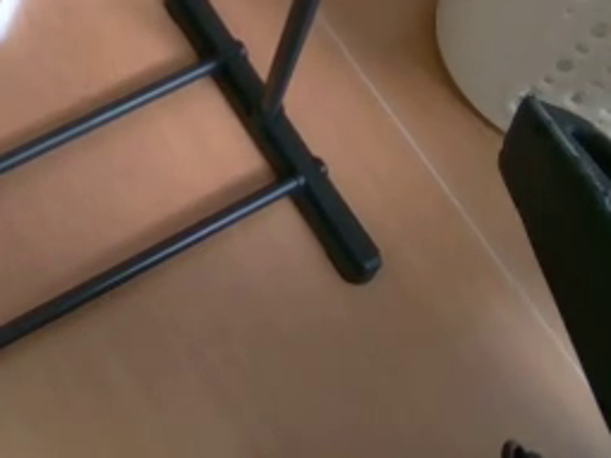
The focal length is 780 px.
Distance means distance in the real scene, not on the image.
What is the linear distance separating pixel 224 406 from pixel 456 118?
41.5cm

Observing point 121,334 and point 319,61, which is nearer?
point 121,334

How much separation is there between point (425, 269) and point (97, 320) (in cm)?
34.0

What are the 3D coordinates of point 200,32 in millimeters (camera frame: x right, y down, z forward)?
(-119, -223, 876)

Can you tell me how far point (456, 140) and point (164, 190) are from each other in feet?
1.087

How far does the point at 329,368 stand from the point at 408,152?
0.258 metres

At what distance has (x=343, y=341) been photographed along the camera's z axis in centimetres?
81.4

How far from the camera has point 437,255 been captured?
2.842ft

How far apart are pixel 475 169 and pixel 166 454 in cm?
44.9

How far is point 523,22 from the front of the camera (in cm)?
76.5

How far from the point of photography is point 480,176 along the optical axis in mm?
908

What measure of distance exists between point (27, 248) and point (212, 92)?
0.269 meters

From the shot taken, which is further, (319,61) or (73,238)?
(319,61)

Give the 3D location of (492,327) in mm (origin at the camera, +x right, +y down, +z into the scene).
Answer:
(182, 96, 851)

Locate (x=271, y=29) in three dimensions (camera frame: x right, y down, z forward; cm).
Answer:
(-4.1, -23.5, 92.5)

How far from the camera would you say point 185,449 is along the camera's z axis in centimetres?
74.9

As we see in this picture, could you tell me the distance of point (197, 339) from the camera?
785 mm

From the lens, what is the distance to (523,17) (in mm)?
762

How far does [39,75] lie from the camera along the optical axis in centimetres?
84.9

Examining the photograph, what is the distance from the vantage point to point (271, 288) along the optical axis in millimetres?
818
